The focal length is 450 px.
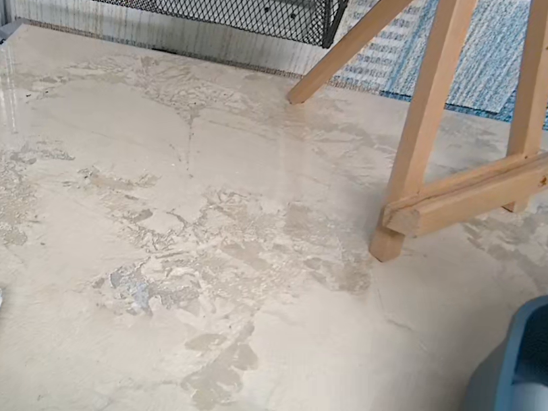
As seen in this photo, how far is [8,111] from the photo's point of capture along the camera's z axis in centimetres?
40.2

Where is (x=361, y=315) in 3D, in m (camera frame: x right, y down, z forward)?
(0.057, 0.074, 0.356)

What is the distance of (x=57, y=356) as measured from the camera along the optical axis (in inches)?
9.99

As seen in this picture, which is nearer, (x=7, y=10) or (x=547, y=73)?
(x=547, y=73)

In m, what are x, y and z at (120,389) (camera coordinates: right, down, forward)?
(-0.090, 0.104, 0.255)

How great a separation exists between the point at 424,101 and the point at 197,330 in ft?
0.704

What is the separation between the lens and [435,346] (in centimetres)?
35.7

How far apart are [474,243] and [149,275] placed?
10.73 inches

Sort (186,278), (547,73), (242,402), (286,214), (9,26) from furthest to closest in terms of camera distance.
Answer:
(9,26) → (547,73) → (286,214) → (186,278) → (242,402)

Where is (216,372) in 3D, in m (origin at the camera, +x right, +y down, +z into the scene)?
(-0.035, 0.099, 0.286)

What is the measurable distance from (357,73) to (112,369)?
46.8 centimetres

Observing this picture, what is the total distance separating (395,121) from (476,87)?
0.126 metres

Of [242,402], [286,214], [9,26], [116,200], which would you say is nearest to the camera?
[242,402]

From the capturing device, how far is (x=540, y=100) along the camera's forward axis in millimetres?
456

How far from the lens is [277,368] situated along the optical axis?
0.303m

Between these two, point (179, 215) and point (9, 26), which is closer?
point (179, 215)

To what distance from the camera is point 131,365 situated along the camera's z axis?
0.880 ft

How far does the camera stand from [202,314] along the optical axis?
1.027 ft

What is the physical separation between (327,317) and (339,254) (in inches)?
2.45

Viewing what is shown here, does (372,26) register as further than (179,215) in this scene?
Yes

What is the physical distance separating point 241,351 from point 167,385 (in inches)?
2.21

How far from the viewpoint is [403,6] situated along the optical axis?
1.472ft

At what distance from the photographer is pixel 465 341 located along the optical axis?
1.207 ft
